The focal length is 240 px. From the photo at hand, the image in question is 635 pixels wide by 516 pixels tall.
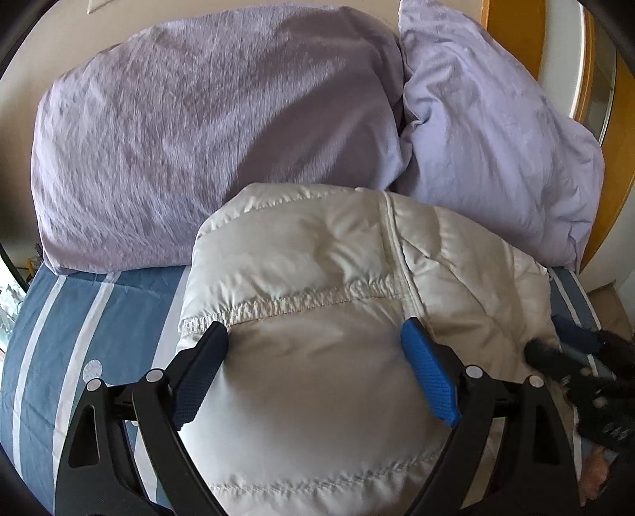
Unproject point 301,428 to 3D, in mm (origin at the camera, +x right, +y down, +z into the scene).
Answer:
(-7, 71, 85)

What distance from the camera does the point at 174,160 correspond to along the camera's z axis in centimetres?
19.7

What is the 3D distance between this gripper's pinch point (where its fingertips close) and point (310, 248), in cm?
4.1

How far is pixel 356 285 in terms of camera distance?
126 mm

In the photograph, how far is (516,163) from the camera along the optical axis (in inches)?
8.74

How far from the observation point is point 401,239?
0.141 m

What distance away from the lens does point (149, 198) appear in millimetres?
208

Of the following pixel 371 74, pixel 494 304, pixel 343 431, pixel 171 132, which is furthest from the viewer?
pixel 371 74

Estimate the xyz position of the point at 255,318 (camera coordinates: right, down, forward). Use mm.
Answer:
(-31, 29, 118)

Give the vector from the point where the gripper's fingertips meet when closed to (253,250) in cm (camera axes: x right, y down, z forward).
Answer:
(-3.6, -4.0, 0.5)

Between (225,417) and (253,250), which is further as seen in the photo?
(253,250)

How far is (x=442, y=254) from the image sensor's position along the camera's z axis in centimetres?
13.6

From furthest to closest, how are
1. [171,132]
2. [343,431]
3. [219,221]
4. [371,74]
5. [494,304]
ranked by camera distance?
[371,74] → [171,132] → [219,221] → [494,304] → [343,431]

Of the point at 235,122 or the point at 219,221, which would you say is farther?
the point at 235,122

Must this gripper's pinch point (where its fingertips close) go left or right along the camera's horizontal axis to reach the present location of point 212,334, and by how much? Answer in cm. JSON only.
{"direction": "left", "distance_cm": 4.6}

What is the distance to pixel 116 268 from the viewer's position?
255mm

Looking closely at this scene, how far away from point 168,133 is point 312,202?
171mm

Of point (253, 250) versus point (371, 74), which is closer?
point (253, 250)

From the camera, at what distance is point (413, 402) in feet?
0.305

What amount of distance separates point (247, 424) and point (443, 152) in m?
0.303

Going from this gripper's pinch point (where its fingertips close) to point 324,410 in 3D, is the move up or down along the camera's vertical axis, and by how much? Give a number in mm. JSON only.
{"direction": "down", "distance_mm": 29}

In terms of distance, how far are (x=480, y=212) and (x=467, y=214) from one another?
0.019 m

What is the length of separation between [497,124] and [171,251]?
44.3 centimetres

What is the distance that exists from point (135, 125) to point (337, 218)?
229 mm

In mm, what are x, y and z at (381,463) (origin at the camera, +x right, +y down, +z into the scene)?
(27, 88, 77)

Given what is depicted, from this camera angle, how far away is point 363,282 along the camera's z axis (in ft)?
0.418

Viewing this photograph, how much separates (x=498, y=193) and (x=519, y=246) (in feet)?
0.385
